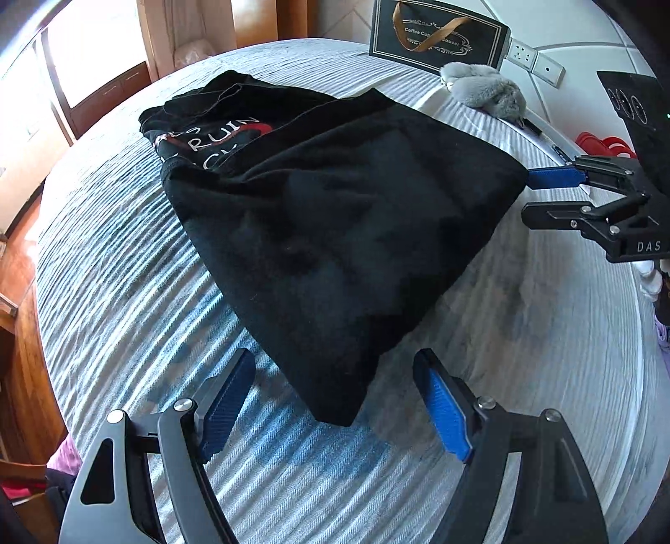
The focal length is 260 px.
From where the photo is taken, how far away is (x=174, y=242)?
155 millimetres

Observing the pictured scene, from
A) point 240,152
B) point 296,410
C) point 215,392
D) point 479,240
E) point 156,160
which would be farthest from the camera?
point 156,160

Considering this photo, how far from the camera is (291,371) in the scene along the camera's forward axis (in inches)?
4.07

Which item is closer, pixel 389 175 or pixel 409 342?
pixel 409 342

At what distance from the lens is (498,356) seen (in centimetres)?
12.0

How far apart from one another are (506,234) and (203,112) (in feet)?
1.057

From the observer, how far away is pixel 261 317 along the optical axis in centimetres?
11.2

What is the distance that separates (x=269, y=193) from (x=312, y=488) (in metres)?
0.159

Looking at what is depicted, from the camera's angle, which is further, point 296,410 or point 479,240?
point 479,240

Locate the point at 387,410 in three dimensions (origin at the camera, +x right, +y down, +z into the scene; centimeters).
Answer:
(2.6, 5.9, 11.0)

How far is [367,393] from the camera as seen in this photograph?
0.114 m

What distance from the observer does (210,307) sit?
0.438 feet

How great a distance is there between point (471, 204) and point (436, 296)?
0.208ft

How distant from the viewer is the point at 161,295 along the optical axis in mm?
136

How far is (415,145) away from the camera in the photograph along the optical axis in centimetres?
16.5

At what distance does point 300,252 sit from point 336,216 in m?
0.029

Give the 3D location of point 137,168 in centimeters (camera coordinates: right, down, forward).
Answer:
(-21.7, -13.2, 20.6)

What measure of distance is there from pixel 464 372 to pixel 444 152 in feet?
0.495

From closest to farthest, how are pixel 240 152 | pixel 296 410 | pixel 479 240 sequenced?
pixel 296 410 < pixel 479 240 < pixel 240 152

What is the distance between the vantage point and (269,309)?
11.2cm

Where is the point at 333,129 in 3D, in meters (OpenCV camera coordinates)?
(0.001, -0.121, 0.175)

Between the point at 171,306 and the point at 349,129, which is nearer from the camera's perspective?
the point at 171,306

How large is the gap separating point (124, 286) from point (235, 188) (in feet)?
0.348
